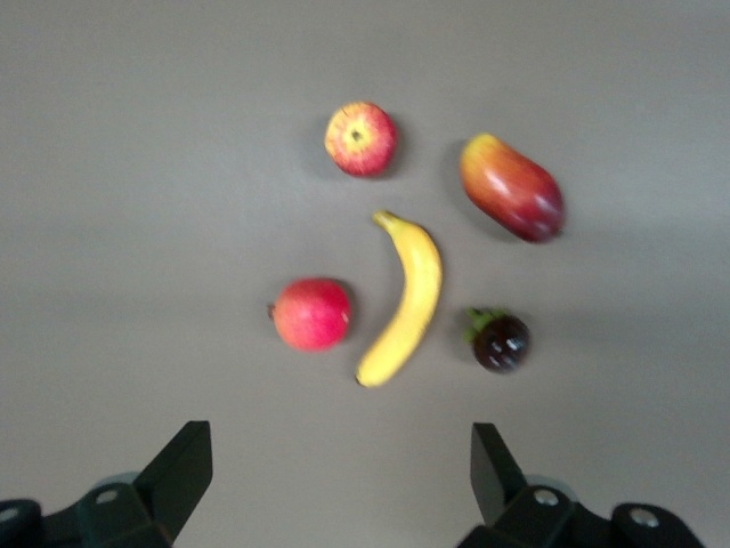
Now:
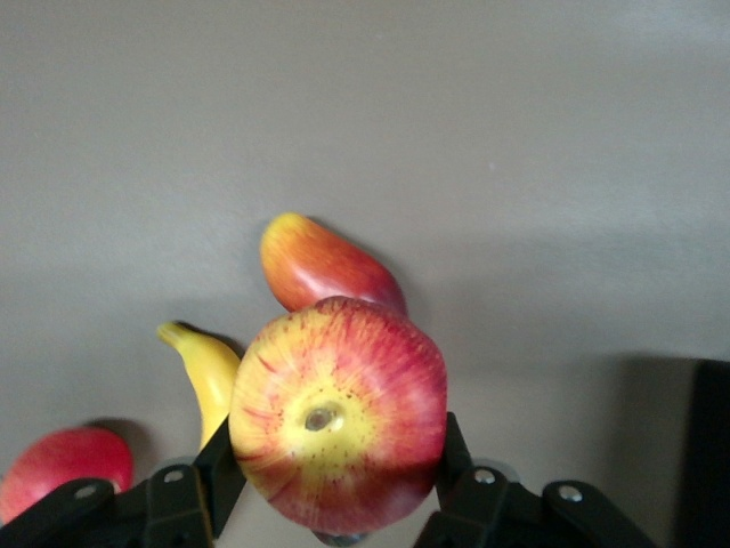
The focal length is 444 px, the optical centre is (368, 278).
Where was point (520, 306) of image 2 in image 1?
[646, 218]
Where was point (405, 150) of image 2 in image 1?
[571, 91]
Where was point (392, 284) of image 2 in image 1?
[558, 190]
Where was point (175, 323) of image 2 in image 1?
[385, 212]
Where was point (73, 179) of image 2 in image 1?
[319, 102]
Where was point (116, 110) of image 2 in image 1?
[355, 51]
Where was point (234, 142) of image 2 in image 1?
[440, 79]
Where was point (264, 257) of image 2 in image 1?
[465, 164]
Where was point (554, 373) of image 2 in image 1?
[666, 272]
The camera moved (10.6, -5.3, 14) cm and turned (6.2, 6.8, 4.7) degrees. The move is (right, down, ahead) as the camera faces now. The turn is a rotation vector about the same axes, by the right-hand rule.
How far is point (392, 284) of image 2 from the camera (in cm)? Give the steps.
Same point in image 1: (558, 190)
Lens distortion: small
Corrected for the turn = (558, 190) rotated by (-6.2, -6.8, -4.7) degrees = (491, 229)
Parallax in x = 491 - 392 = 99 px
Pixels from centre = 491 - 368 = 123 px
Depth = (focal length · move right - pixels from centre · move ahead) / parallax = (444 · 10.6 - 123 · 14) / 99 = (4706.4 - 1722) / 99 = 2984.4 / 99 = 30.1 cm
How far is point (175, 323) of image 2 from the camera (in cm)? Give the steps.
Same point in image 1: (385, 212)
Lens distortion: small
Corrected for the turn = (385, 212) rotated by (-6.2, -6.8, -4.7) degrees = (329, 261)
Parallax in x = 329 - 175 = 154 px
Pixels from centre = 329 - 368 = -39 px
Depth = (focal length · move right - pixels from centre · move ahead) / parallax = (444 · 10.6 - (-39) · 14) / 154 = (4706.4 - (-546)) / 154 = 5252.4 / 154 = 34.1 cm
